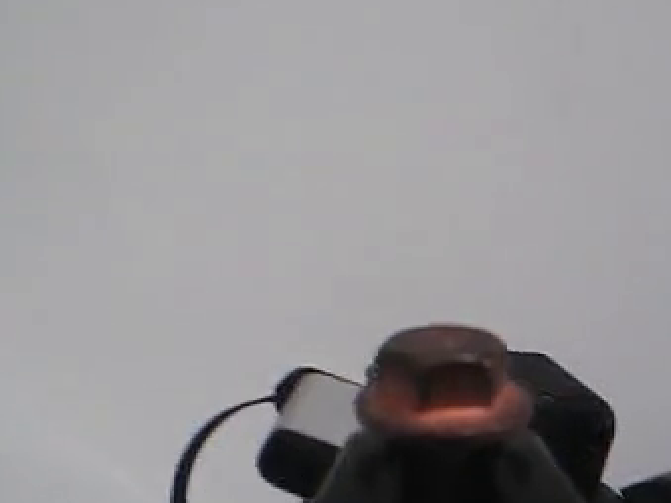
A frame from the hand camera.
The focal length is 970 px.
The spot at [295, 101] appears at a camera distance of 73.3 centimetres.
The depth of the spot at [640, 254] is 71.6 centimetres.
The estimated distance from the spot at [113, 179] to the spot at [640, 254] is 39.7 centimetres.
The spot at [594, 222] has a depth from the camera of 71.8 centimetres.
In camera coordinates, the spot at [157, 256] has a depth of 74.5 centimetres.
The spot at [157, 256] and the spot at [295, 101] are 15.5 centimetres apart.
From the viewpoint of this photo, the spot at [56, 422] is 75.6 centimetres away.
